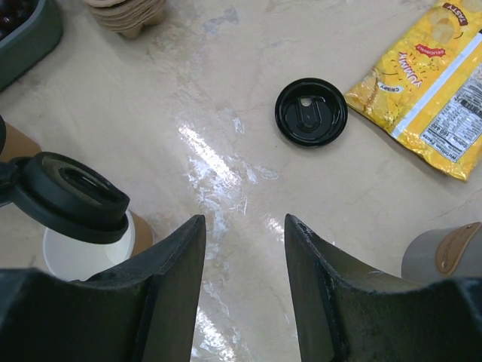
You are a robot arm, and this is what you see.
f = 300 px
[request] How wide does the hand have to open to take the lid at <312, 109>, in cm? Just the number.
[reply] 8.8
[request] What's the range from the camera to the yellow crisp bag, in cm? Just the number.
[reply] 36.1
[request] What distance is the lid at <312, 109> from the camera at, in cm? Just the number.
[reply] 38.3
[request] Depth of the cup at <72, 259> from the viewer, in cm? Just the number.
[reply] 28.1
